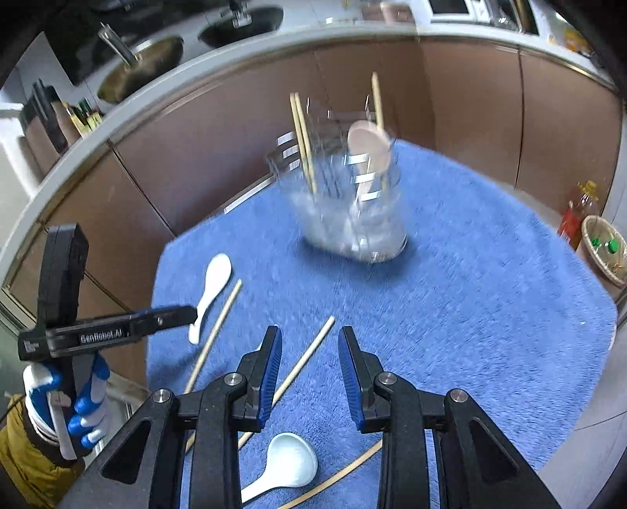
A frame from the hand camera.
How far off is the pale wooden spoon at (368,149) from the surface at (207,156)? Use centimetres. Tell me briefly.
Somewhere around 45.3 centimeters.
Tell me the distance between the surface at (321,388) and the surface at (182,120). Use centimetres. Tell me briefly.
I'd say 57.2 centimeters.
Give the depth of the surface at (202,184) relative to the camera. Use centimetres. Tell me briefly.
Around 51.7 centimeters.
